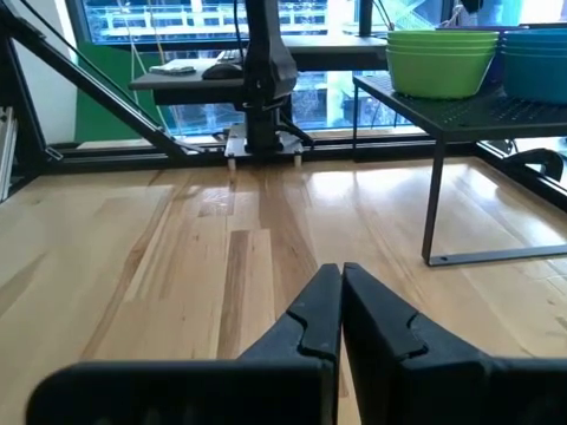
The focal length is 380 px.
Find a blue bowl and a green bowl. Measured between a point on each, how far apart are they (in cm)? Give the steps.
Blue bowl: pixel (561, 80), depth: about 36.8 cm
Green bowl: pixel (430, 76), depth: about 41.2 cm
Difference in the image plane: about 11.5 cm
Depth difference = 41.2 - 36.8 = 4.4 cm
Total distance = sqrt(difference in the image plane^2 + depth difference^2) = sqrt(11.5^2 + 4.4^2) = 12.3 cm
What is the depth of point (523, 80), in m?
0.398
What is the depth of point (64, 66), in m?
0.556
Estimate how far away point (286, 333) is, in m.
0.065
